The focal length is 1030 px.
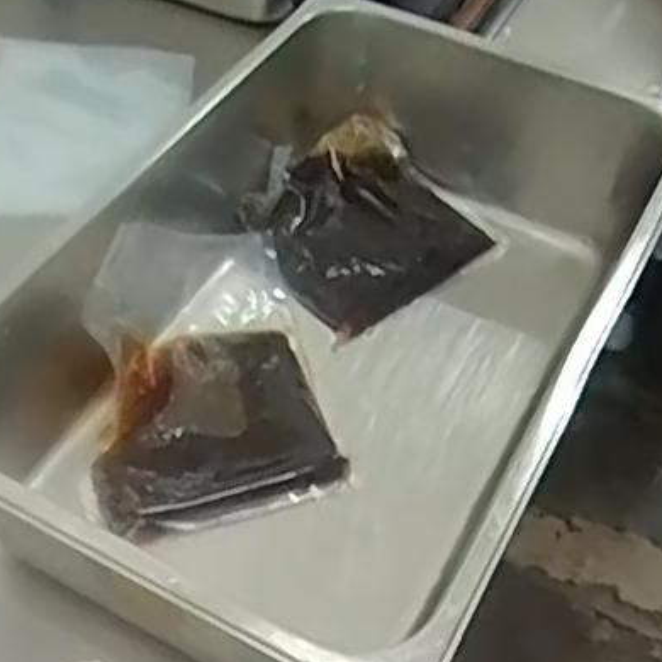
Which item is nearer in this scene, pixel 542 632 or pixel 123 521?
pixel 123 521

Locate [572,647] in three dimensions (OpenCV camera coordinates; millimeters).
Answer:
(368, 482, 1572)

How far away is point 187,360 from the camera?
733 mm

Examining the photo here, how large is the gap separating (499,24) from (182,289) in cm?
61.2

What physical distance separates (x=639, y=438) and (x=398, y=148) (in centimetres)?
119.0

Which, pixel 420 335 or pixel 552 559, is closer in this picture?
pixel 420 335

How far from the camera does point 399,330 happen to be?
0.799 m

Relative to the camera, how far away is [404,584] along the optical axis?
661mm

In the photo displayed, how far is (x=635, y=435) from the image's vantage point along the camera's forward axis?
1916 millimetres

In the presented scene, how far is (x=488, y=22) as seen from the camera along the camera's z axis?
1.162 meters

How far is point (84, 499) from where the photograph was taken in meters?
0.653

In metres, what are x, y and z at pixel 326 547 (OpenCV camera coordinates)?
(-0.003, 0.143, 0.675)

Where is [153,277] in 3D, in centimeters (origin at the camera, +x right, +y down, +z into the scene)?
(-12.7, -3.8, 73.0)

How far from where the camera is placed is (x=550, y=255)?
2.816 feet

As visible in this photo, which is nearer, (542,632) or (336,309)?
(336,309)

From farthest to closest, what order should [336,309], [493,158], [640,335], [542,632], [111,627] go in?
[640,335] > [542,632] > [493,158] > [336,309] > [111,627]

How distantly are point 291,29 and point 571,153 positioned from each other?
24.8cm

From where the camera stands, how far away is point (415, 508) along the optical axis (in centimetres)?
69.0

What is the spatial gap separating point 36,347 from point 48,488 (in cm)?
9.3

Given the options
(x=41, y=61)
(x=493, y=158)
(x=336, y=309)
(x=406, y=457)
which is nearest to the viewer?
(x=406, y=457)

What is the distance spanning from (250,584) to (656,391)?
1.436 meters

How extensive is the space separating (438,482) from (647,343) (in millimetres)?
1403

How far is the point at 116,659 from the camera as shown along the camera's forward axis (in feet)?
2.007
